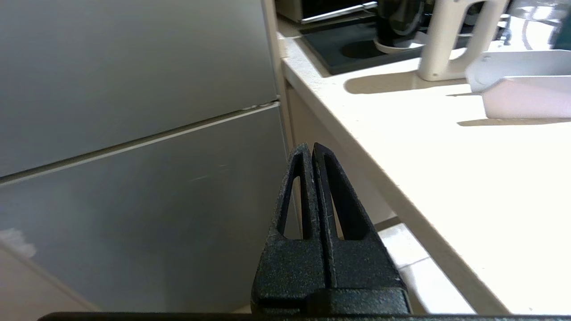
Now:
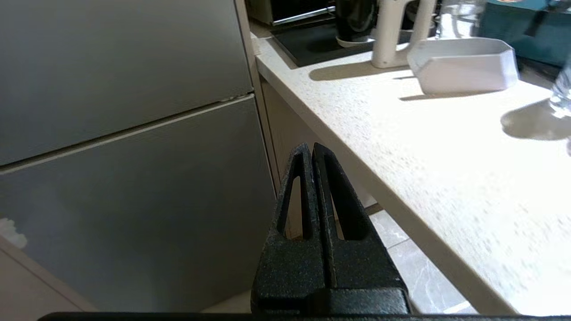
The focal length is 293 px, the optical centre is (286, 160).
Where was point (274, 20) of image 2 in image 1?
[303, 18]
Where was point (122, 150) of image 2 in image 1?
[133, 160]
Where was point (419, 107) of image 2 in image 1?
[478, 132]
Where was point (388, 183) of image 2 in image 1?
[452, 245]
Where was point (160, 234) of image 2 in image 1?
[172, 245]
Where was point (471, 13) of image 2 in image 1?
[549, 18]
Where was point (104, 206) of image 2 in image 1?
[115, 216]
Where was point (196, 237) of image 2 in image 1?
[211, 248]
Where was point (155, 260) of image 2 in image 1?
[167, 269]
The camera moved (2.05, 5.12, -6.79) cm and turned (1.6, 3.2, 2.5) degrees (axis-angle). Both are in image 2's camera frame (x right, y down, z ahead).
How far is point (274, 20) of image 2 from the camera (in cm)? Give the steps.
Same point in image 1: (303, 18)
Lens distortion: small
Without the rotation = (303, 18) rotated by (-1.6, -3.2, -2.5) degrees = (281, 28)
Parallax in y = 28 - 20 = 8 px, too small to triangulate
Estimated depth: about 77.6 cm
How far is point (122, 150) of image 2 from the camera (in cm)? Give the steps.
Same point in image 1: (133, 160)
Lens distortion: small
Without the rotation = (133, 160) rotated by (-1.6, -3.2, -2.5) degrees = (112, 176)
Parallax in y = 176 - 150 = 26 px
Pixels from centre = 176 - 160 = 16 px
Depth = (focal length * move down - pixels from centre * move ahead) / parallax = (293 * 5.12 - 16 * (-6.79)) / 26 = (1500.16 - (-108.64)) / 26 = 1608.8 / 26 = 61.9 cm
